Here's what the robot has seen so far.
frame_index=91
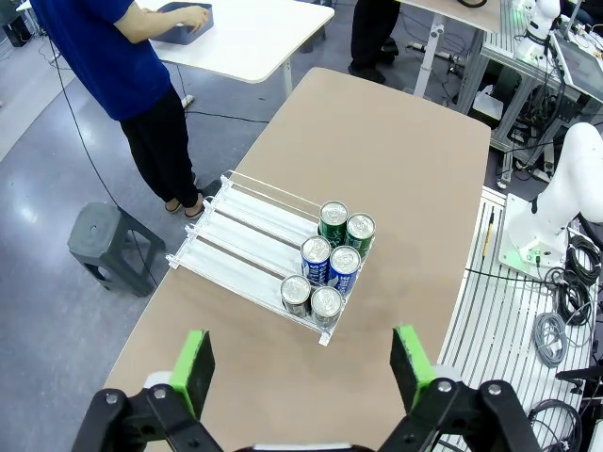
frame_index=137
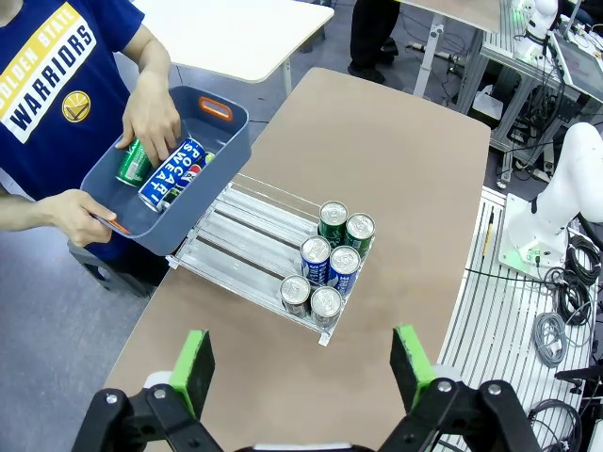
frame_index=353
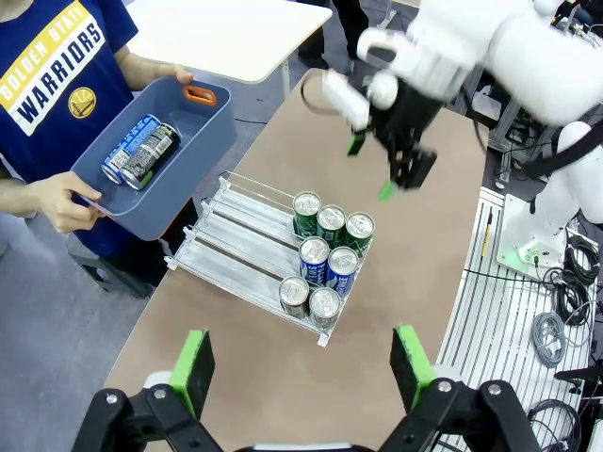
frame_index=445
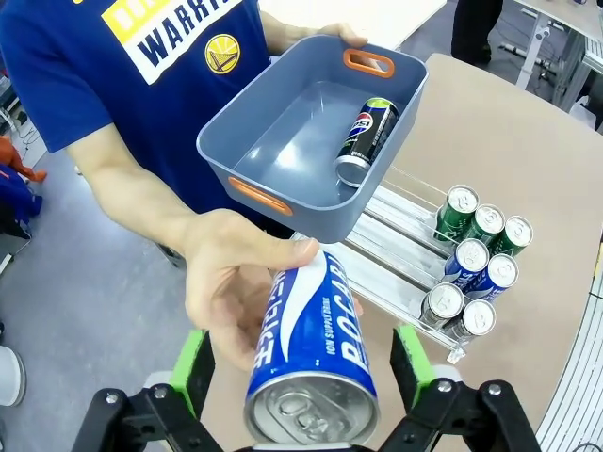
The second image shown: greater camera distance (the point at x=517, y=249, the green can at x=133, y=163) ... The point at x=517, y=249
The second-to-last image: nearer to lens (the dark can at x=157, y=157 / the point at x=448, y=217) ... The dark can at x=157, y=157
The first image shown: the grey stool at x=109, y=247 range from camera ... 1268 millimeters
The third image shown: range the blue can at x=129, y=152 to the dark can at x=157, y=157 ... 55 millimeters
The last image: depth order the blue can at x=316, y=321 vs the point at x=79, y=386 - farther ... The point at x=79, y=386
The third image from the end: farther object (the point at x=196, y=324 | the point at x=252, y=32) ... The point at x=252, y=32
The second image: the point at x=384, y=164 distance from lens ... 826 millimeters
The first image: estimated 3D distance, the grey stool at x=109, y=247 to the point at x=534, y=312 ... 1546 millimeters
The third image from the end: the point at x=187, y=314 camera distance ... 665 millimeters
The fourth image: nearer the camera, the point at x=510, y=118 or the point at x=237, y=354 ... The point at x=237, y=354
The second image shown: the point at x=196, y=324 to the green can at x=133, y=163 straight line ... 342 millimeters
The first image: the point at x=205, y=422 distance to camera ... 564 millimeters
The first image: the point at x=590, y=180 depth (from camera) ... 522 millimeters
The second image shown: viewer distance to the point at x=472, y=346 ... 741 millimeters
